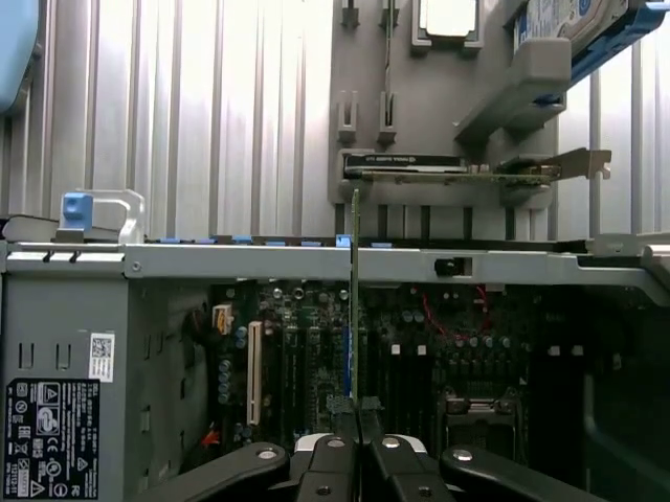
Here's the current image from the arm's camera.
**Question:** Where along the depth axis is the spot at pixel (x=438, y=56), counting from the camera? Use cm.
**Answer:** 38.1 cm.

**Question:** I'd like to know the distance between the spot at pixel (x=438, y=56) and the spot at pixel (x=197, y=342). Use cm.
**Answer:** 32.8 cm.

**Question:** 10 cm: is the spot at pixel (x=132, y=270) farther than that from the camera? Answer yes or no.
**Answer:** Yes.

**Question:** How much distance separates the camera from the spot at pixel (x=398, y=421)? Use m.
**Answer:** 0.358 m.

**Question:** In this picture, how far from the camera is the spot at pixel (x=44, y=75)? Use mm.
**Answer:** 388 mm.

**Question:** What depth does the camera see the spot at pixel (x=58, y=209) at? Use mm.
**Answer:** 385 mm.

